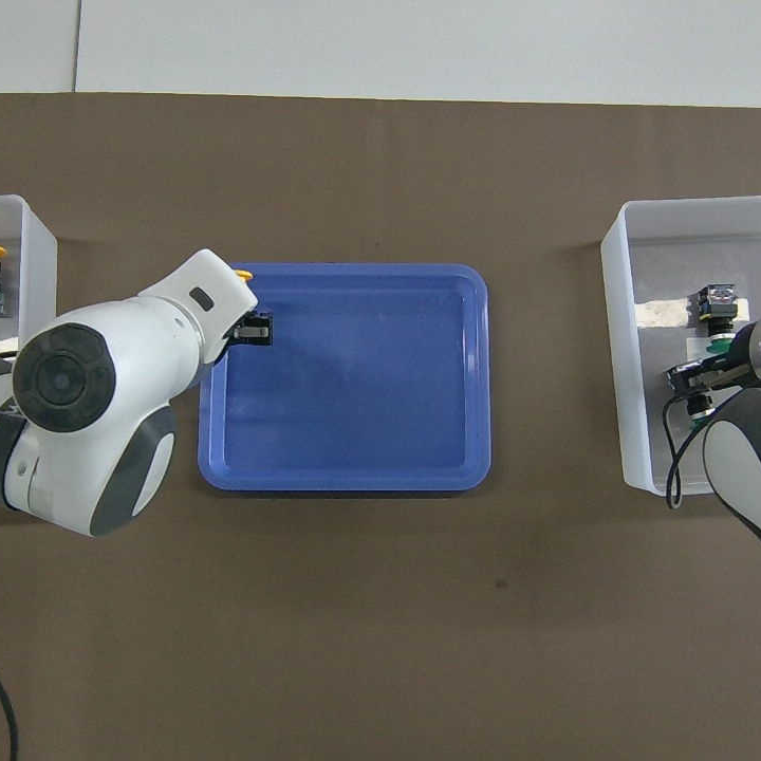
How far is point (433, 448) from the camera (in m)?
0.868
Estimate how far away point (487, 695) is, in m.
0.832
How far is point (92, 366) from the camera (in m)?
0.470
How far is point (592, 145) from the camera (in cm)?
92.6
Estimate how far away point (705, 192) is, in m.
0.920
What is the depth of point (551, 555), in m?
0.855
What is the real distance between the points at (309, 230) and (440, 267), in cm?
17.0
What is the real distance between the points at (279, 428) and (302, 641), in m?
0.248
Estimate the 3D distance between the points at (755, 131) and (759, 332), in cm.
43.0
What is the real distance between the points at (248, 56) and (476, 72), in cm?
29.5
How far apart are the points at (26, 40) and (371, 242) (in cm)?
52.3
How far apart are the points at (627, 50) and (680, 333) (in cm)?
38.1
